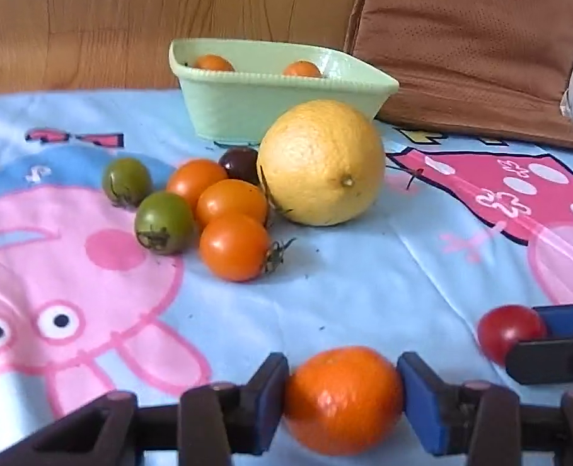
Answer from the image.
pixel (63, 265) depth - 20.3 centimeters
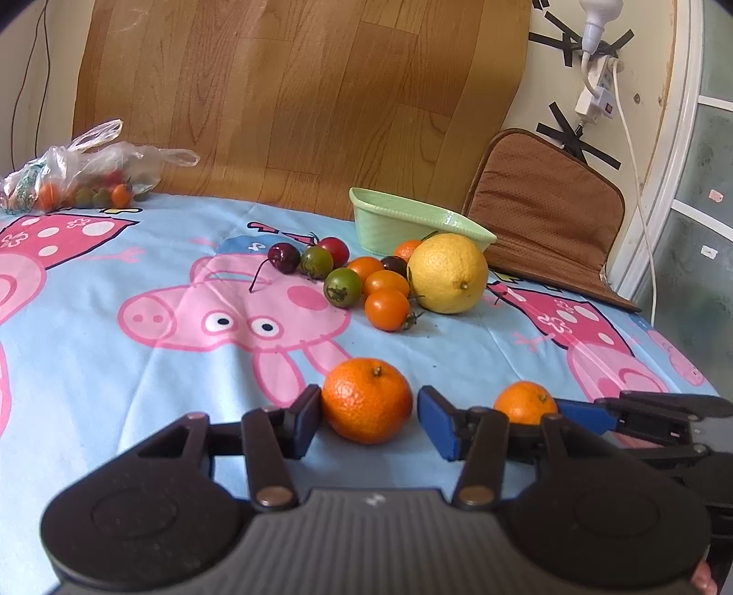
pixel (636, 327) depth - 42.6 centimeters
